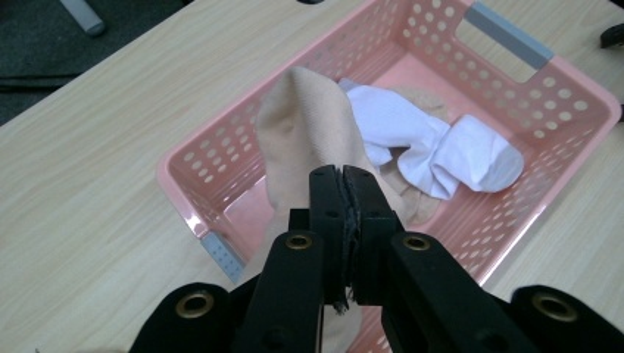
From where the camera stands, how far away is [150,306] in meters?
0.271

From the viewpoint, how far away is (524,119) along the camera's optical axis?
303 mm

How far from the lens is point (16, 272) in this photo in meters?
0.279

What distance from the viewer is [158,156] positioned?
31.6 cm

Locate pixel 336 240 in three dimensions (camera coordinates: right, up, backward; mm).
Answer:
(6, -17, -83)

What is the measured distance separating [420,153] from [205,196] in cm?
19.5

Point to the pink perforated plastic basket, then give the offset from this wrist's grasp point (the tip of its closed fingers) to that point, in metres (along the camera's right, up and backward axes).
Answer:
(565, 94), offset (0.201, 0.076, -0.149)

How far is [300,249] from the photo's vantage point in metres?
0.071

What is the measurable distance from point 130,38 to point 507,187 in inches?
51.72

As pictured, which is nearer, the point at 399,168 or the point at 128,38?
the point at 399,168

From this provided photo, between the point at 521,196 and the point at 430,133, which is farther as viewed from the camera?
the point at 430,133

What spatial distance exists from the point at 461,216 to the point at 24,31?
1.573 m

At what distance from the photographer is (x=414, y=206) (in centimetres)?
28.1

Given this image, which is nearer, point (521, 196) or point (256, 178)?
point (521, 196)

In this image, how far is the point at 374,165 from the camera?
0.887 feet

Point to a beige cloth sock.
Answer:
(309, 125)

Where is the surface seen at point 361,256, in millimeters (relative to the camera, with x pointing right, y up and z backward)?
(13, -21, -83)

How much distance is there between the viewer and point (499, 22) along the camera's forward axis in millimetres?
270

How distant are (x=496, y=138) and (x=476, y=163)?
0.042 m
